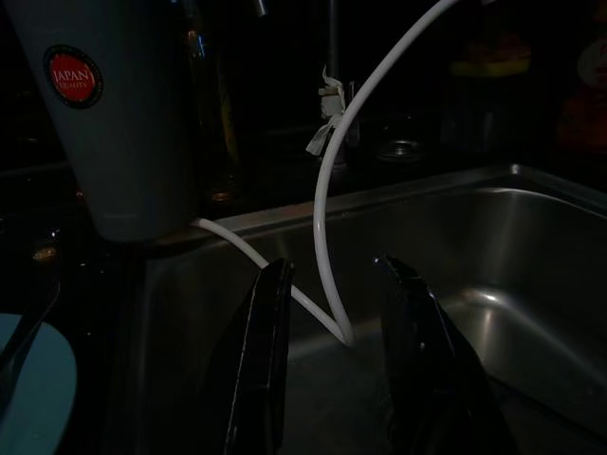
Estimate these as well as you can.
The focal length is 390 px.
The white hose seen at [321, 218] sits 0.325 metres from the camera.
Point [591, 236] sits 0.436 metres from the camera.
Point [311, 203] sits 0.441 metres from the camera.
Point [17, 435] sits 0.190 metres from the camera.
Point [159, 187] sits 0.348 metres from the camera.
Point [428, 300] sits 0.085 metres from the camera.
